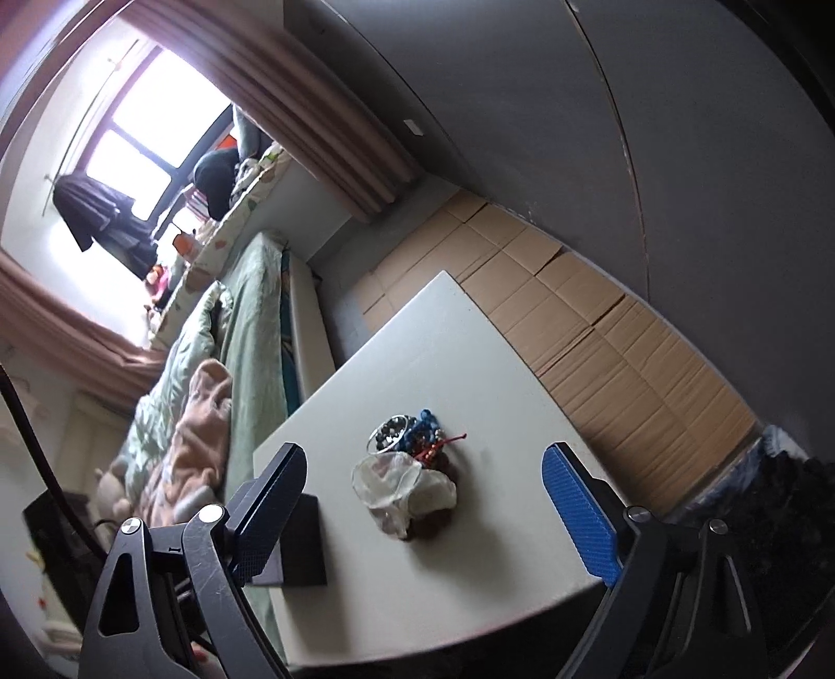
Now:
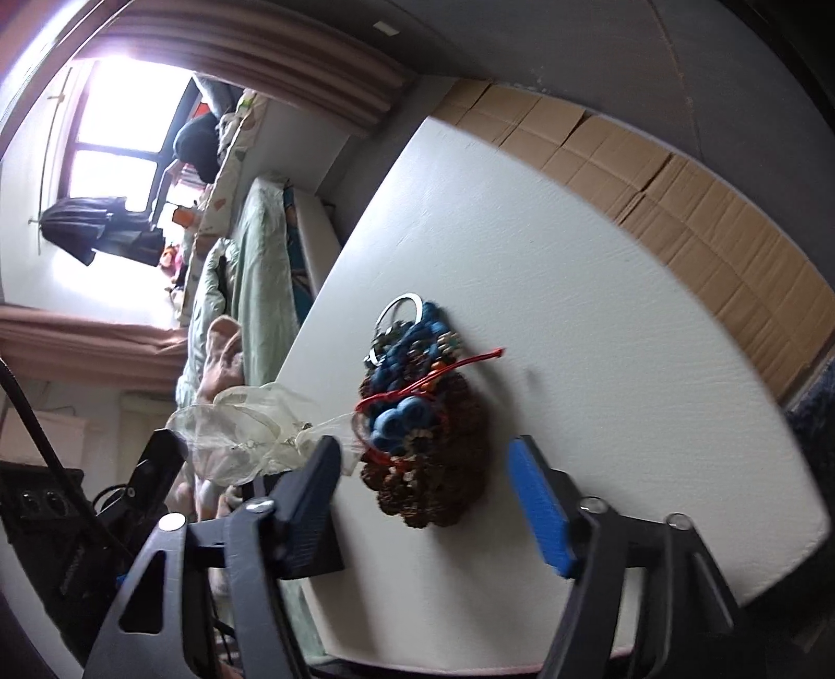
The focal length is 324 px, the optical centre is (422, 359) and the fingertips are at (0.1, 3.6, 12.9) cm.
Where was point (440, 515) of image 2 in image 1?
[423, 533]
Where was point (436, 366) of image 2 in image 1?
[433, 447]
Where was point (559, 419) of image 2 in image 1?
[497, 480]
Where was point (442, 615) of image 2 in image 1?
[414, 606]
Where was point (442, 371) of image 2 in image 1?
[436, 449]
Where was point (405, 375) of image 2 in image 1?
[412, 449]
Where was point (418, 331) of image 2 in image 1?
[421, 425]
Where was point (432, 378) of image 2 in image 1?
[431, 453]
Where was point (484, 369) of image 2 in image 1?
[454, 449]
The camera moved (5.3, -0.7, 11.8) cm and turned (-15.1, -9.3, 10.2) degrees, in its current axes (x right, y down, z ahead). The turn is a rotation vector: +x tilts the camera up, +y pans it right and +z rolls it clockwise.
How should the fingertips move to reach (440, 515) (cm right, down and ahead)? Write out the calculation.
Same point in image 1: (423, 533)
Lens distortion: too large to triangulate
Depth by eye ≈ 14.9 cm
Right of the camera ≈ 0.9 cm
Down from the camera ≈ 7.8 cm
From the fingertips = (right, down, depth) − fingertips = (0.9, 7.8, 14.9) − (0.1, 3.6, 12.9) = (0.8, 4.2, 2.0) cm
Would the fingertips close on that exact spot? no
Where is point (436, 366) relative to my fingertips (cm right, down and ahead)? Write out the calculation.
Same point in image 1: (433, 447)
Lens distortion: small
Without the rotation = (433, 447) rotated by (15.1, 9.3, -10.2) degrees = (493, 353)
Shift in x = 493 − 436 = 57 px
Pixels from centre = 493 − 422 = 71 px
Depth = (focal length × move right − pixels from centre × move ahead) / shift = (324 × 5.3 − 71 × 11.8) / 57 = (1717.2 − 837.8) / 57 = 879.4 / 57 = 15.4 cm
Right of the camera = (x − centre x) × depth / focal length = (436 − 422) × 15.4 / 324 = 0.7 cm
Down from the camera = (y − centre y) × depth / focal length = (366 − 359) × 15.4 / 324 = 0.3 cm
From the fingertips = (right, down, depth) − fingertips = (0.7, 0.3, 15.4) − (0.1, 3.6, 12.9) = (0.6, -3.3, 2.5) cm
Would the fingertips close on that exact spot? no
